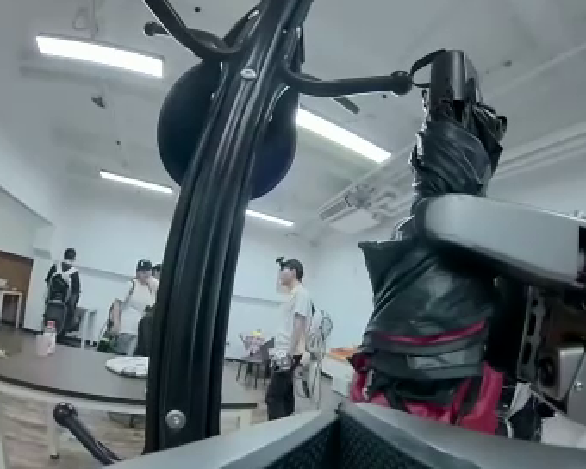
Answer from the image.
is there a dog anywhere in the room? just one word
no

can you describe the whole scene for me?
a black stand with curved hooks fills the front of the view, with a bundle of crumpled black and red fabric next to it and grey gripper parts around the edge. behind that is a bright white room with long ceiling lights, a table on the left and some chairs. a few people are standing around in the background, some wearing caps.

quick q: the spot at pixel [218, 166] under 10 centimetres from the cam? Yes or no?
no

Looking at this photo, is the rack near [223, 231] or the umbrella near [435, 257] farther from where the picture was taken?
the rack

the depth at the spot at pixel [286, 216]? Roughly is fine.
522 centimetres

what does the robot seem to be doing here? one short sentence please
it seems to be handling a folded black umbrella-like item by a stand with hooks, maybe hanging it up or taking it off.

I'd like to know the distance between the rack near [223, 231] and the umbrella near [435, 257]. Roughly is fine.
14 centimetres

